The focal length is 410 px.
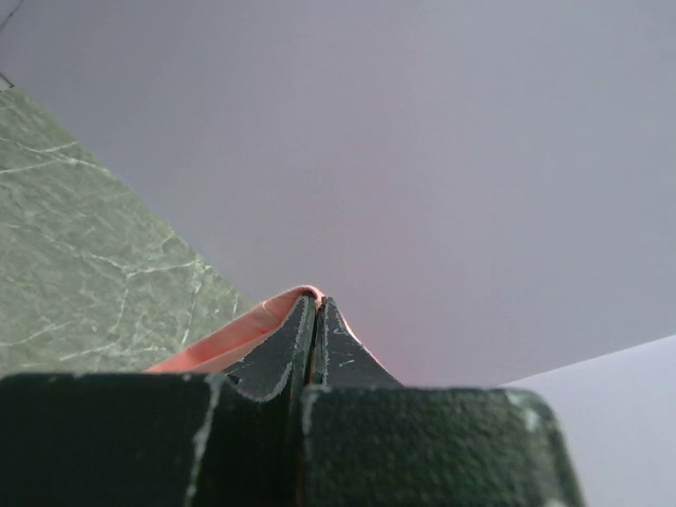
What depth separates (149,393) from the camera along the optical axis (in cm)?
3.3

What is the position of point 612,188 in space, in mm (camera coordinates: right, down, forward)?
(461, -113, 684)

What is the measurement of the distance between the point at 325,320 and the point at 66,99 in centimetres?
76.8

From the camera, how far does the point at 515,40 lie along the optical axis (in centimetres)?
56.2

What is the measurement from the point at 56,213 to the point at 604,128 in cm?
85.0

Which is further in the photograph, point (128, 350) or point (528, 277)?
point (528, 277)

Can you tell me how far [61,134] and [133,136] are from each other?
11.8 cm

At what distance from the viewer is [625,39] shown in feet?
1.803

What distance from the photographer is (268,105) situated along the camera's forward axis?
0.653 m

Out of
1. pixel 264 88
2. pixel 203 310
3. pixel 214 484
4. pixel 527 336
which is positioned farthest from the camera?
pixel 527 336

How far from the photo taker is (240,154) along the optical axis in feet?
2.336

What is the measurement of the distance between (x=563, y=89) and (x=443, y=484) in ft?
2.302

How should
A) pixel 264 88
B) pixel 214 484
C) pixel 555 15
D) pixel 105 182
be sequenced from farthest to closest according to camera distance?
pixel 105 182, pixel 264 88, pixel 555 15, pixel 214 484

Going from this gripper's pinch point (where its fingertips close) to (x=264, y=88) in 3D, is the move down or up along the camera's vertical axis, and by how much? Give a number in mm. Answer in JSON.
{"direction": "up", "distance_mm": 278}

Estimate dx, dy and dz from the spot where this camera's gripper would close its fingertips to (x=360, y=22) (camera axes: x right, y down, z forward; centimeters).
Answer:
(3.9, -34.1, 41.8)

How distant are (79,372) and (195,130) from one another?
41.0cm

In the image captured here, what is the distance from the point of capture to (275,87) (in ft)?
2.081

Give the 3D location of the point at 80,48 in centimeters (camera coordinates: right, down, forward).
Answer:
(-39.2, -31.9, 62.6)

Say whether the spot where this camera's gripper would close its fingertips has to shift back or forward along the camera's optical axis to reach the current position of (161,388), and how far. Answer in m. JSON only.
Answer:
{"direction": "back", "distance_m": 0.116}

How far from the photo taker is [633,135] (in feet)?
2.057

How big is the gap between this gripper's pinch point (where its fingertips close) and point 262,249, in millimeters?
705

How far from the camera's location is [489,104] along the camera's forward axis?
61.9 cm

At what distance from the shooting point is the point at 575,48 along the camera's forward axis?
0.561m

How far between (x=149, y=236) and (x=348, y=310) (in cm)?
43.5

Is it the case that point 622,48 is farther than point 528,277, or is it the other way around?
point 528,277

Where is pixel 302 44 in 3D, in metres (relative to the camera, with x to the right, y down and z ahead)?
(-0.049, -0.305, 0.593)
